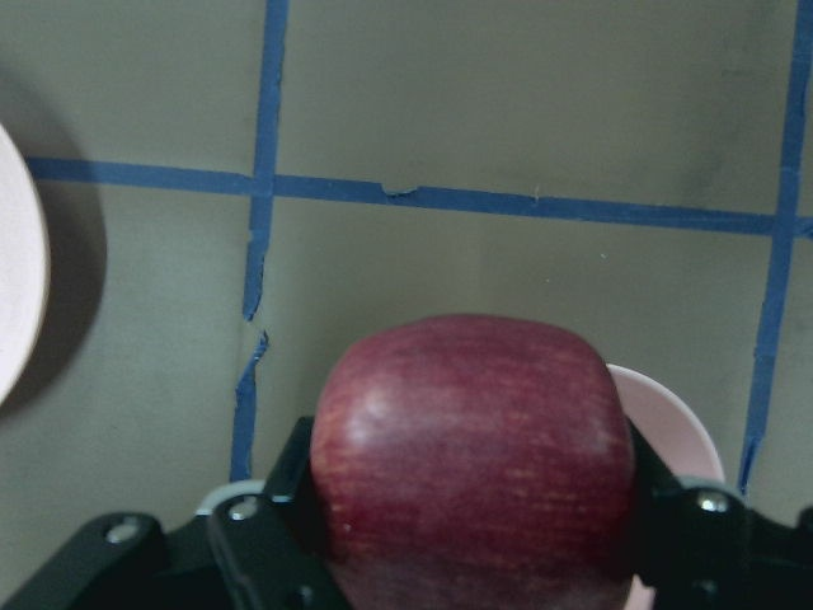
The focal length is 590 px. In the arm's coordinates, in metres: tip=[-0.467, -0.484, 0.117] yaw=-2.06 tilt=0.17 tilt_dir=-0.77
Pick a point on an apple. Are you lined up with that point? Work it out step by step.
Apple: pixel (473, 464)
Spot straight below the gripper: (459, 447)
Offset right in the image ≈ -0.002 m
Offset up in the image ≈ 0.009 m, after correcting for the viewing angle (in raw pixels, the point is below the landing spot)
Image right, in the arm's axes = (cos(yaw), sin(yaw)) = (cos(-2.06), sin(-2.06)) = (-0.470, -0.883)
Image up, in the arm's axes = (-sin(yaw), cos(yaw)) = (0.883, -0.470)
Move = offset right × image right + offset up × image up = -0.002 × (-0.470, -0.883) + 0.009 × (0.883, -0.470) = (0.009, -0.002) m
New position = tip + move = (-0.467, -0.484) + (0.009, -0.002) = (-0.458, -0.486) m
Distance to move = √(0.009² + (-0.002)²) = 0.009 m
Lined up (within 0.02 m)? 0.009 < 0.02, so yes
